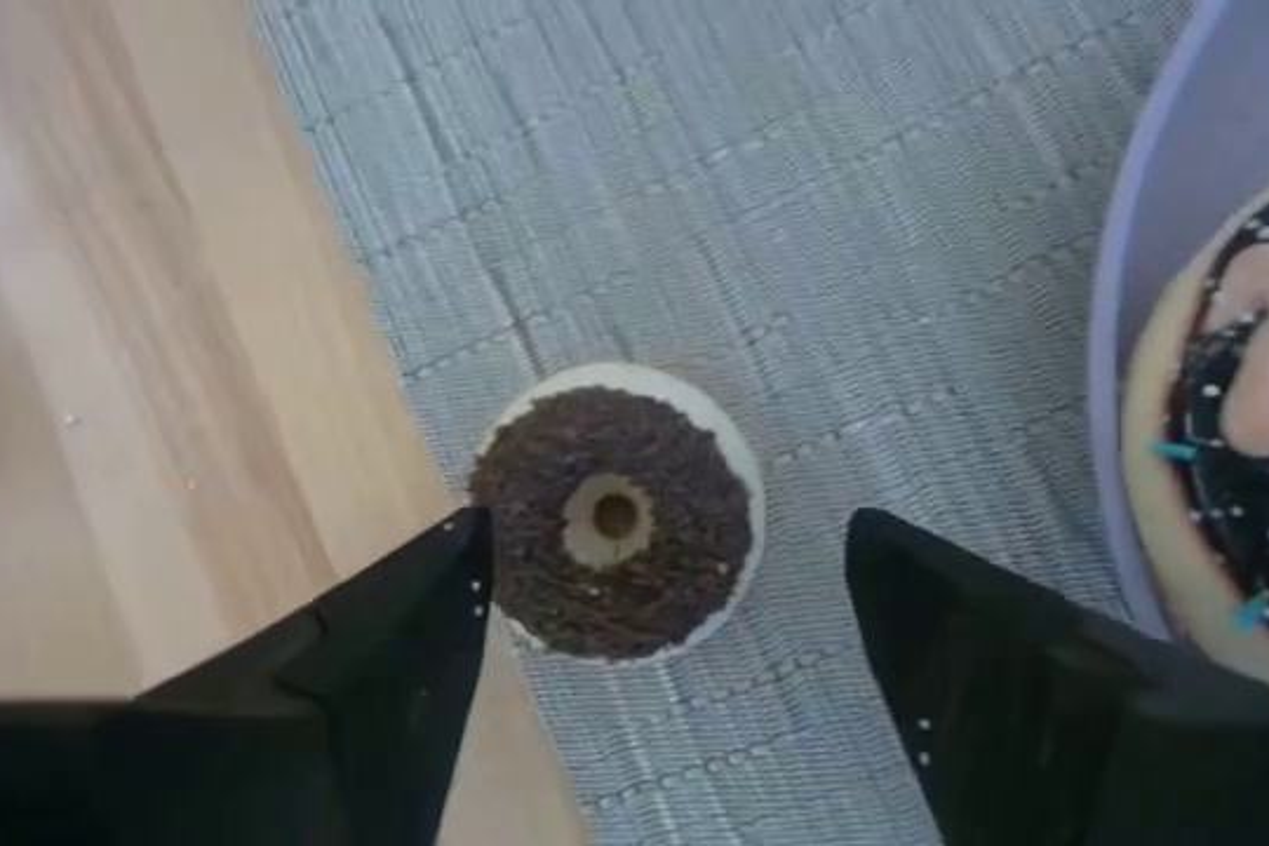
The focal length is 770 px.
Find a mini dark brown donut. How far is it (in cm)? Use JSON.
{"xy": [609, 609], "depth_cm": 12.1}
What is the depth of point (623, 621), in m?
0.121
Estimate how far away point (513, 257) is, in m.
0.147
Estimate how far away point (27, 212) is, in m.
0.165
